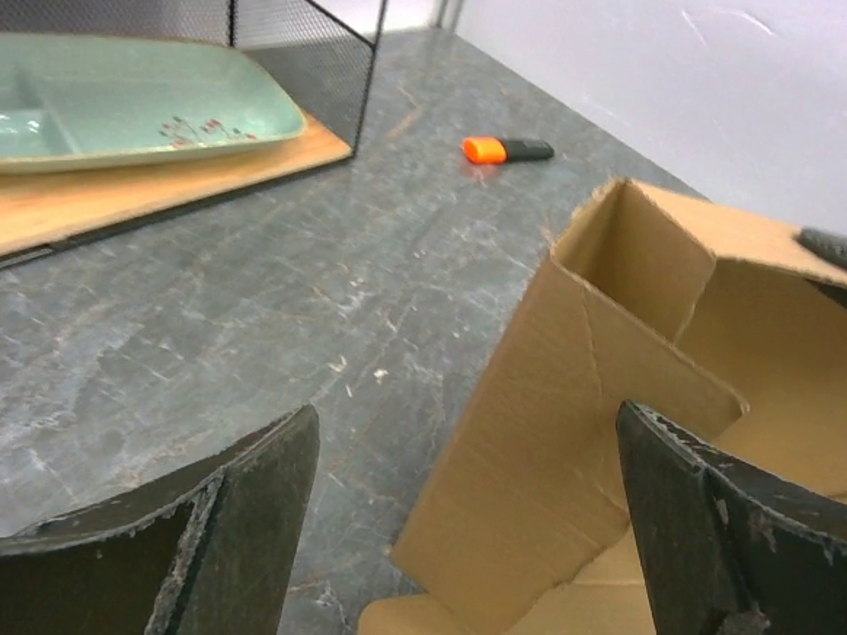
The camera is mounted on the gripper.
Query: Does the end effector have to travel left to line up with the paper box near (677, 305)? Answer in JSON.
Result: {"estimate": false}
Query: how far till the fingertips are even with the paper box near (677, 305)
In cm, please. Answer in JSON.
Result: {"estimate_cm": 3.0}
